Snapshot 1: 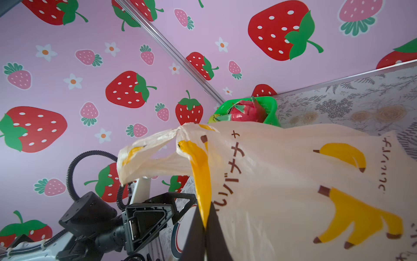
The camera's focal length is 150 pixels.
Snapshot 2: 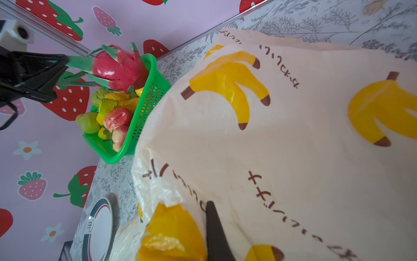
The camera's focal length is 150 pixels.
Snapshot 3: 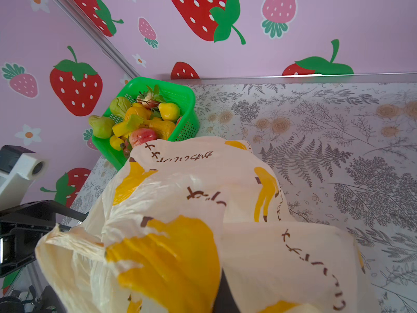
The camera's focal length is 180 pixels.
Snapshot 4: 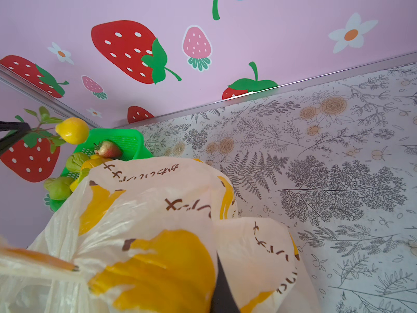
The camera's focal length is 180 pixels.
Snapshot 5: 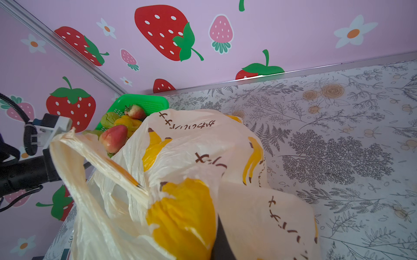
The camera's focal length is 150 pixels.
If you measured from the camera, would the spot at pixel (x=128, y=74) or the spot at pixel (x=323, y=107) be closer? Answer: The spot at pixel (x=323, y=107)
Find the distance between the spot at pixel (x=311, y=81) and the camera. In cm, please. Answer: 35.6 centimeters
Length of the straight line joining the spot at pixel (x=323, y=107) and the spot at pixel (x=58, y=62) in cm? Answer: 94.9 centimeters
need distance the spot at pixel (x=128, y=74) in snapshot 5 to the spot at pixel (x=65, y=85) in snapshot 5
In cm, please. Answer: 26.1 centimeters
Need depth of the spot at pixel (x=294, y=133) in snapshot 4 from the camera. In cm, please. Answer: 34.2 centimeters
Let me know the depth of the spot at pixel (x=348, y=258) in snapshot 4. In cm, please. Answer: 23.7 centimeters
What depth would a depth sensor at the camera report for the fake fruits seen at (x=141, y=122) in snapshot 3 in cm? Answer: 46.9 centimeters
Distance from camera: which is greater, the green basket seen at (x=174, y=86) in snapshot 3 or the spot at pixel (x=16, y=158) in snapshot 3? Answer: The green basket seen at (x=174, y=86) in snapshot 3
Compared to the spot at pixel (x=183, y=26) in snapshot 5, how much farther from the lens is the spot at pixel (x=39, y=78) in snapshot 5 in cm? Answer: 16.0 centimeters
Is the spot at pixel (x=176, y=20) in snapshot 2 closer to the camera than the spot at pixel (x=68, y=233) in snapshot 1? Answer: No
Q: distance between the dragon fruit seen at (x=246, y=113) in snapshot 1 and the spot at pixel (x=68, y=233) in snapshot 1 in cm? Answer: 50.3 centimeters
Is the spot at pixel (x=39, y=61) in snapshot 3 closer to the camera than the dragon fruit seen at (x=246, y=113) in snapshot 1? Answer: No
